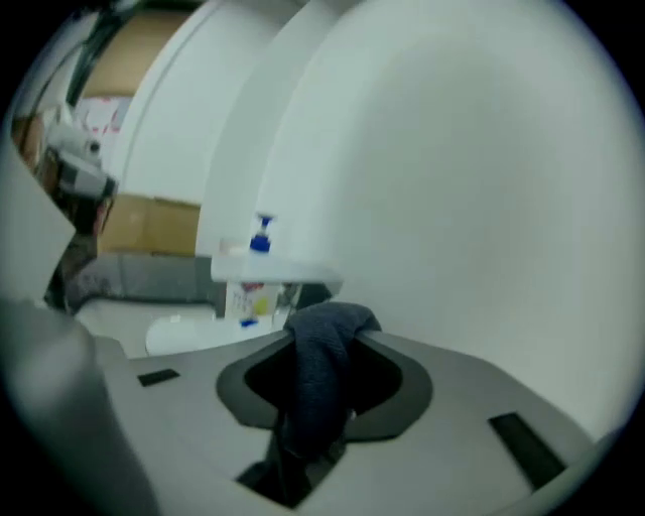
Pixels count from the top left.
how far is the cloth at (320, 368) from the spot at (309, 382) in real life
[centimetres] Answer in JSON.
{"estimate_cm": 1.3}
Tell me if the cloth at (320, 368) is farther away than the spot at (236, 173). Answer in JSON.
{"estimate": false}
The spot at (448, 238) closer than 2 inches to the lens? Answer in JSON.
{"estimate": false}
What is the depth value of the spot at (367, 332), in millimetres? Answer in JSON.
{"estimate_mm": 91}
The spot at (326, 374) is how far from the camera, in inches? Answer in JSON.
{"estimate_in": 3.0}
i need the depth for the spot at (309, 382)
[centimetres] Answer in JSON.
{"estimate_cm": 7.6}
